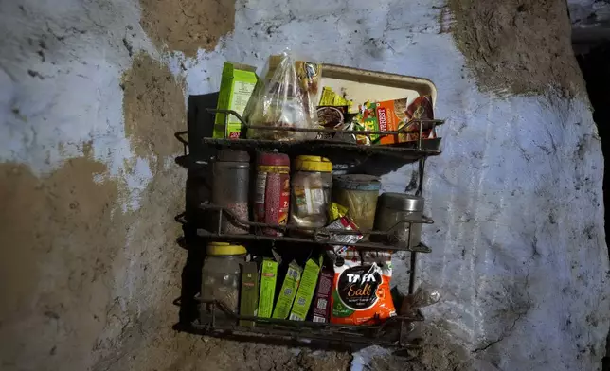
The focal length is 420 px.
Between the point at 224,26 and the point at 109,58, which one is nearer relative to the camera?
the point at 109,58

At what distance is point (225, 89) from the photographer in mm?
911

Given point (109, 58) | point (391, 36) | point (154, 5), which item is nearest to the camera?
point (109, 58)

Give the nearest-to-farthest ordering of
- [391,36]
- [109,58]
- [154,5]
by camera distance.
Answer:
[109,58], [154,5], [391,36]

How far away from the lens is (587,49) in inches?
47.6

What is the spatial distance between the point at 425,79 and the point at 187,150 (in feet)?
1.92

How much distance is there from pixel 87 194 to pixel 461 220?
0.81m

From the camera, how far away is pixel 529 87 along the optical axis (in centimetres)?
101

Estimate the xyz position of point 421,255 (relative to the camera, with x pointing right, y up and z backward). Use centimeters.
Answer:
(28, -17, -103)

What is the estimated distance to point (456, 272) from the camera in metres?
1.02

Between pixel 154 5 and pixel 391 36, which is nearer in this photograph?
pixel 154 5

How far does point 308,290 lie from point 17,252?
1.84 ft

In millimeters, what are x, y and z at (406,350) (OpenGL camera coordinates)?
(243, -395, -1011)

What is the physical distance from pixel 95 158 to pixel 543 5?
3.46 ft

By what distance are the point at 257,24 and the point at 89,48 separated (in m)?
0.48

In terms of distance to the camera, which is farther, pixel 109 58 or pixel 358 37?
pixel 358 37

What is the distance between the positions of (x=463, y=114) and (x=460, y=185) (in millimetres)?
171

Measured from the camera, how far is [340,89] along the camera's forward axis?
1011 millimetres

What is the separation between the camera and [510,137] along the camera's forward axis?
1.01m

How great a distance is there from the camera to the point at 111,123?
2.45 feet

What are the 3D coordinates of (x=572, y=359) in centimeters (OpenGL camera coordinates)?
(62, -41, -99)

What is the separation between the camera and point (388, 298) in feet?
3.13

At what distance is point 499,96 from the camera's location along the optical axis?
39.9 inches
